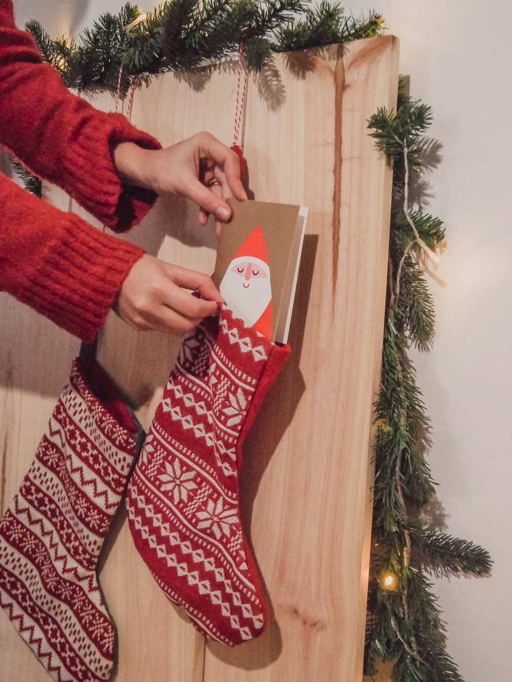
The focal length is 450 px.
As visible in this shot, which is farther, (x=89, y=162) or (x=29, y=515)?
(x=29, y=515)

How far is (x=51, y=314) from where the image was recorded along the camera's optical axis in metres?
0.58

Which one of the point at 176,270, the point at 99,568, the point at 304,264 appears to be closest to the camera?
the point at 176,270

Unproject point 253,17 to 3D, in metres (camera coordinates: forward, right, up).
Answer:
(0.66, 0.00, 0.48)

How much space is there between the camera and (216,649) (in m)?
0.73

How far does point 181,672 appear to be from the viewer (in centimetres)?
74

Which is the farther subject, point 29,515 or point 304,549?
point 29,515

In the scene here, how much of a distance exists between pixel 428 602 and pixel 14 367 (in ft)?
2.92

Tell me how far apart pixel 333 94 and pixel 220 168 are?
199 mm

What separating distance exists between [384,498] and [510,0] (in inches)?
28.2

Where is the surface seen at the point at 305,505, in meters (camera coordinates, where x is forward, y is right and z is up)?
(0.67, 0.07, -0.25)

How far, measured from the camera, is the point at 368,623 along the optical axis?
2.22 ft

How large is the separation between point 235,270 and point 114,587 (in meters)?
0.60

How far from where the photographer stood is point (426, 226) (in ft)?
2.13

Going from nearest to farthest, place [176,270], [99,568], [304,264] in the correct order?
[176,270], [304,264], [99,568]

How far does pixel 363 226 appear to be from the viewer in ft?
2.12

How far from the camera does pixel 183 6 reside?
2.21 ft

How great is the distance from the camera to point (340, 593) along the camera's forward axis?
641 millimetres

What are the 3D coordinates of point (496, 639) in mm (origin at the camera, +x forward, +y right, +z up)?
(662, 356, -443)

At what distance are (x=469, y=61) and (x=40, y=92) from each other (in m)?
0.64

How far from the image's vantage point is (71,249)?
0.56 metres

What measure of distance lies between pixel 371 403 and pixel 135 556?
0.50 meters
